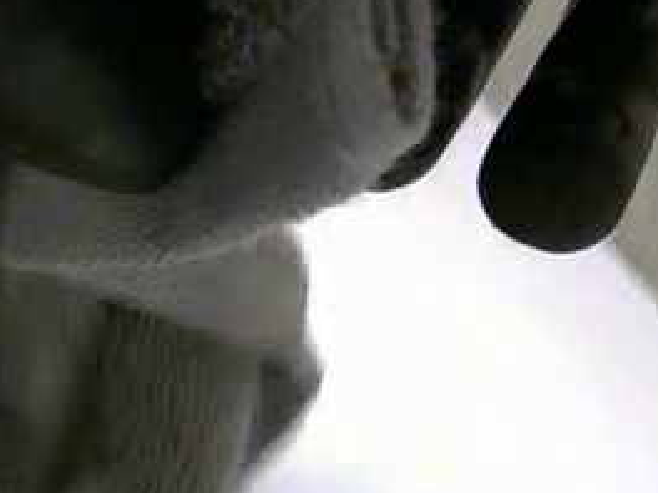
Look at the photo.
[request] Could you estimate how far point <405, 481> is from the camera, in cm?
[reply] about 41.6 centimetres
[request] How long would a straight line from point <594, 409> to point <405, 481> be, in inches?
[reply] about 5.4 inches
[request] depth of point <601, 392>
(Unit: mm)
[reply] about 522 millimetres
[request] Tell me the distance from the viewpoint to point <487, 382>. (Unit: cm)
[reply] about 48.1 centimetres
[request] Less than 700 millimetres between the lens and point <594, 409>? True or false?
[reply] true
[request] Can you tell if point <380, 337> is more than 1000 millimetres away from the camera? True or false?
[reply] false
